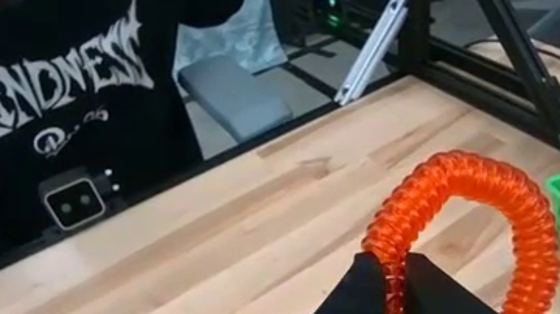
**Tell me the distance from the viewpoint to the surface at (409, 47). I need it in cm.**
approx. 63.7 centimeters

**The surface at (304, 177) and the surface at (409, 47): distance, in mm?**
approx. 238 millimeters

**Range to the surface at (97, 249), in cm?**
approx. 50.1 centimeters

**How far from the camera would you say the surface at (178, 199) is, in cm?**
approx. 53.8 centimeters

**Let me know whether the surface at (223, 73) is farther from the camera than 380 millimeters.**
yes

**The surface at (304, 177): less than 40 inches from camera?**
yes

